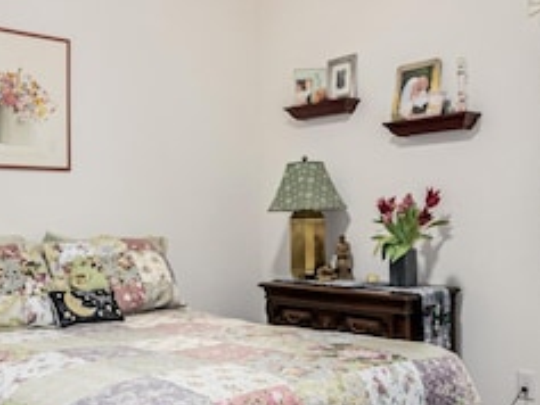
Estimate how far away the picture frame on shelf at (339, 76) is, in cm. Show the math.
Endpoints: (341, 55), (341, 98)
True size ≈ 24.4 cm
Apparent size = 98 - 55 = 43 px
Focal length ≈ 700 px
Distance from the camera = focal length · true size / apparent size = 700 · 24.4 / 43 = 397.2 cm
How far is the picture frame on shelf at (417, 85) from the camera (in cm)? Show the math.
Endpoints: (418, 61), (417, 117)
True size ≈ 28.7 cm
Apparent size = √((418 - 417)² + (117 - 61)²) = 56 px
Distance from the camera = focal length · true size / apparent size = 700 · 28.7 / 56 = 358.8 cm
